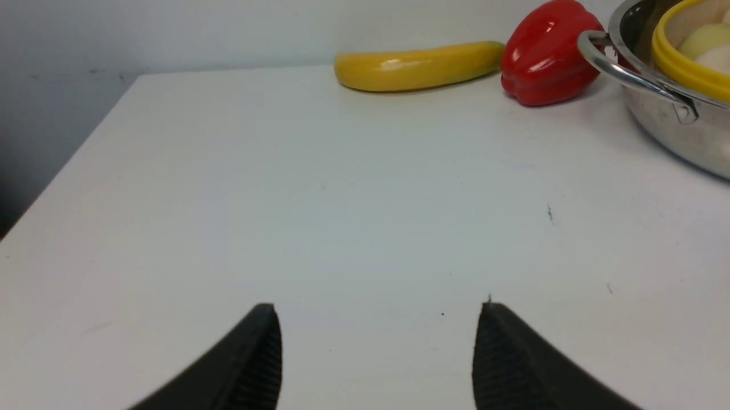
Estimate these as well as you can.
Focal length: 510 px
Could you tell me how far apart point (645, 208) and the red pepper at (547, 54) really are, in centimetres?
They're about 15.2 cm apart.

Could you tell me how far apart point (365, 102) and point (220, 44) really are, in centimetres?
They're about 17.0 cm apart.

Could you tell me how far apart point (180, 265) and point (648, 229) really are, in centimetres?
They're about 29.6 cm apart.

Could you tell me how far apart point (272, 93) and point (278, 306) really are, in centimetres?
They're about 26.7 cm apart.

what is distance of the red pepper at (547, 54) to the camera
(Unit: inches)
16.5 in.

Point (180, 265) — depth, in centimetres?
Roughly 32.7 cm.

